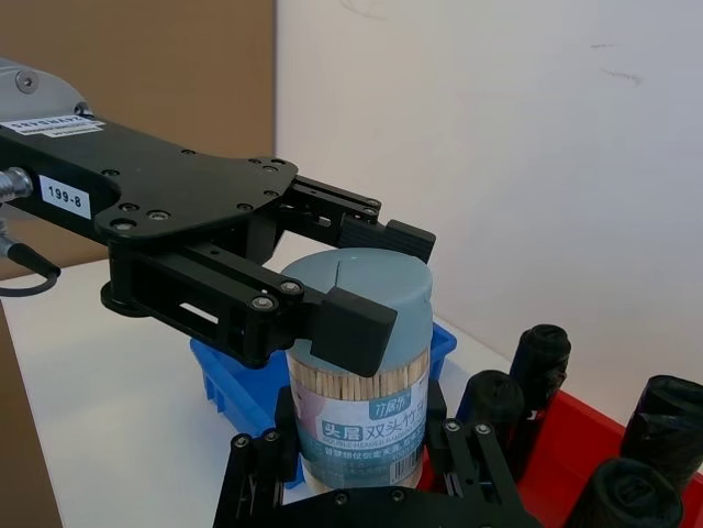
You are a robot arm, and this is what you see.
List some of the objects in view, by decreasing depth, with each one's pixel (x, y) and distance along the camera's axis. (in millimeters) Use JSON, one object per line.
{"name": "red plastic bin", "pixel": [575, 439], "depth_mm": 413}
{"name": "blue plastic basket", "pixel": [247, 397], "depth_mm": 375}
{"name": "black plastic bag roll", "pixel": [538, 365], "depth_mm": 340}
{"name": "black plastic bag roll", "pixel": [665, 431], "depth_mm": 283}
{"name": "black plastic bag roll", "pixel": [493, 398], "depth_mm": 271}
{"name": "black plastic bag roll", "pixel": [622, 493], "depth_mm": 222}

